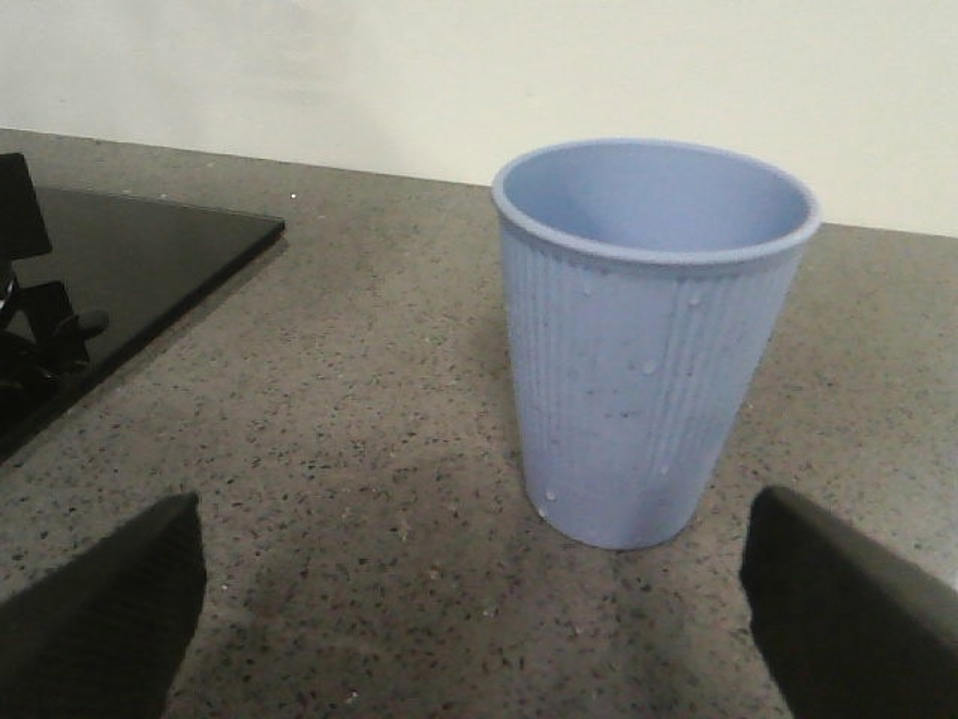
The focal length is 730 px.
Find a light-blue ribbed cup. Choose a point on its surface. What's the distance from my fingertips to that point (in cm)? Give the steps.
Where the fingertips would meet: pixel (488, 542), depth ~ 11.7 cm
Light-blue ribbed cup: pixel (656, 270), depth ~ 15.1 cm
Forward = object depth - fingertip depth = 15.1 - 11.7 = 3.4 cm
Right of the fingertips ~ 3.5 cm
Down from the fingertips ~ -4.7 cm
Distance = sqrt(forward**2 + right**2 + down**2) = sqrt(3.4**2 + 3.5**2 + (-4.7)**2) = 6.8 cm
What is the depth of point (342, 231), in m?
0.420
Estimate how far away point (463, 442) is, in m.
0.266
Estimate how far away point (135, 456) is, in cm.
25.8
